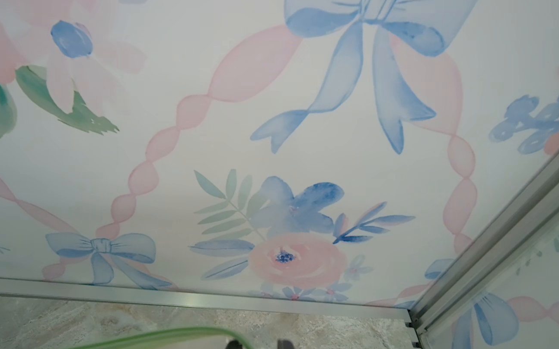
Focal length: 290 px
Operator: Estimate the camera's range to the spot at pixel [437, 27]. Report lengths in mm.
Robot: Around 248 mm.
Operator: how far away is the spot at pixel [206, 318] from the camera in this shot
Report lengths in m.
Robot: 0.418 m or so.
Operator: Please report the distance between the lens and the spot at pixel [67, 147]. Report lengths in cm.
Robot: Looks like 29.4 cm.
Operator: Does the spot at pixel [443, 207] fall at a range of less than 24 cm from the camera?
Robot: nope
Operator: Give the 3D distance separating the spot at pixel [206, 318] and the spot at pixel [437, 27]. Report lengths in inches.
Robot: I get 16.8 in.
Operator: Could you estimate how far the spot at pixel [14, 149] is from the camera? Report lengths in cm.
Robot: I'd estimate 29.2 cm.
